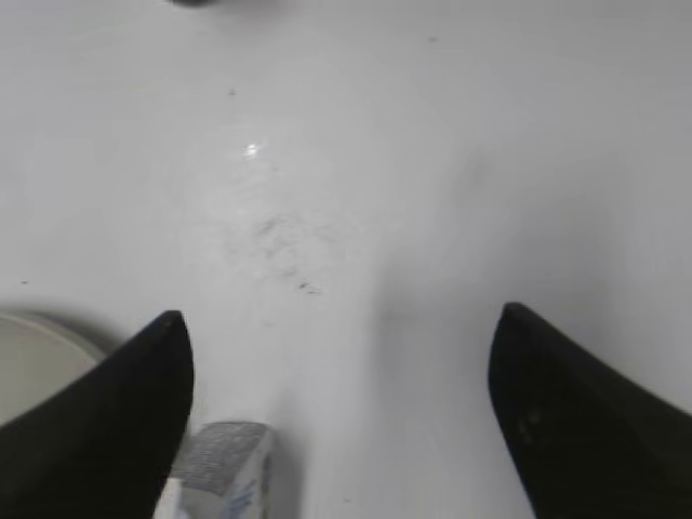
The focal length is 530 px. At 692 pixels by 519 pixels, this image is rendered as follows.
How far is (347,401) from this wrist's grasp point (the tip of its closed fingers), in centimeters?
20.0

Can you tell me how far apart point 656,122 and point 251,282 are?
0.24 m

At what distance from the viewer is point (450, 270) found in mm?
299

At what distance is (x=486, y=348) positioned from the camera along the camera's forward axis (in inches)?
11.96

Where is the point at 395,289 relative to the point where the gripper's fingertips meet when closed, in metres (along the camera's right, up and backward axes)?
(0.028, -0.003, -0.180)

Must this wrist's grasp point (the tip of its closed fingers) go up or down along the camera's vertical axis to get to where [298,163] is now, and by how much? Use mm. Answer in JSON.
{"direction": "up", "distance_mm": 68}

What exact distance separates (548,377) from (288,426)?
0.24 m

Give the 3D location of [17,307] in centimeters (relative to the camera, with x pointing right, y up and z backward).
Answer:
(-19.0, -3.9, -30.8)

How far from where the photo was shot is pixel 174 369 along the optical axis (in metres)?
0.11

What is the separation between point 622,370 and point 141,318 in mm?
277

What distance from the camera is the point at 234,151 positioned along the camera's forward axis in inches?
11.62

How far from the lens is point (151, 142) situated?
29.6 cm

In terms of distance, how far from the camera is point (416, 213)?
29.6 cm

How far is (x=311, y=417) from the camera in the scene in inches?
12.19

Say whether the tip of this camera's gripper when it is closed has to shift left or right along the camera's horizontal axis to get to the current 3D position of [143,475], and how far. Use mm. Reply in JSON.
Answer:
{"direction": "left", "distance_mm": 35}

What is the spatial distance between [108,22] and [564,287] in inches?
11.42

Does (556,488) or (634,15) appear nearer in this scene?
(556,488)

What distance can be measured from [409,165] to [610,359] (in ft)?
0.52

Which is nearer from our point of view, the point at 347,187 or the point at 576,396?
the point at 576,396

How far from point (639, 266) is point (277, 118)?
8.55 inches

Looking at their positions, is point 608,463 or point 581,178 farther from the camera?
point 581,178

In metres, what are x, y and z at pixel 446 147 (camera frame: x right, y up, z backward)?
(0.054, 0.051, -0.293)

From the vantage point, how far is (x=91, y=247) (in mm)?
303

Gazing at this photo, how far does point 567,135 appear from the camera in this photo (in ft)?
0.95

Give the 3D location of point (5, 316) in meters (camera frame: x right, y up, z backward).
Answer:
(-0.190, -0.042, -0.297)
